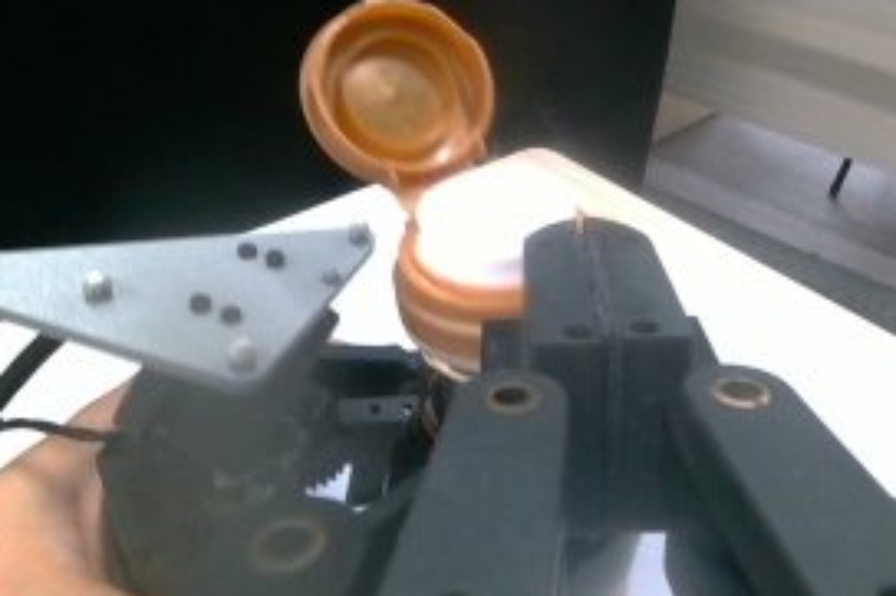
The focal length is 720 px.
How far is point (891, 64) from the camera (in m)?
1.353
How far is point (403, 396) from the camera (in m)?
0.217
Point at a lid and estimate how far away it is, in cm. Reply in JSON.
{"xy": [393, 74], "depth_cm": 14.8}
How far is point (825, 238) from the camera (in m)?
1.701
